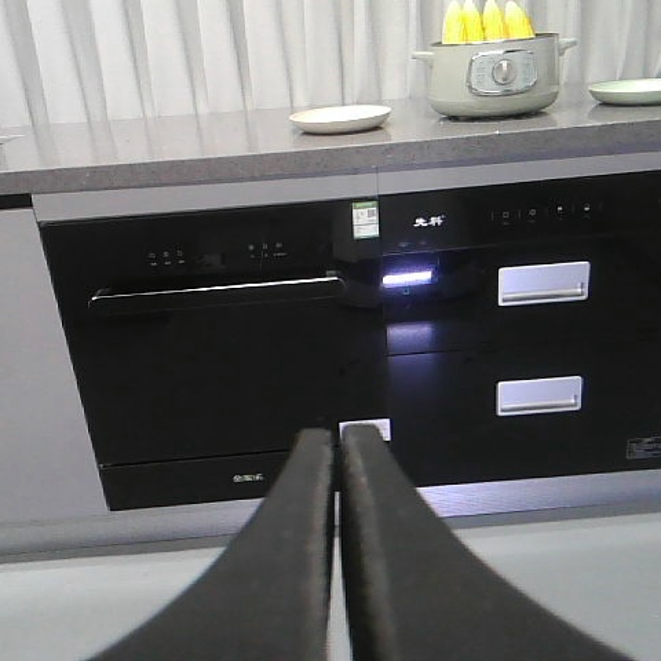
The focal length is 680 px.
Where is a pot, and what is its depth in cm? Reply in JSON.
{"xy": [507, 76], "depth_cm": 117.3}
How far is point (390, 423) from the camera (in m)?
1.34
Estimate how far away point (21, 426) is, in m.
1.30
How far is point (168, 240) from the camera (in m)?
1.18
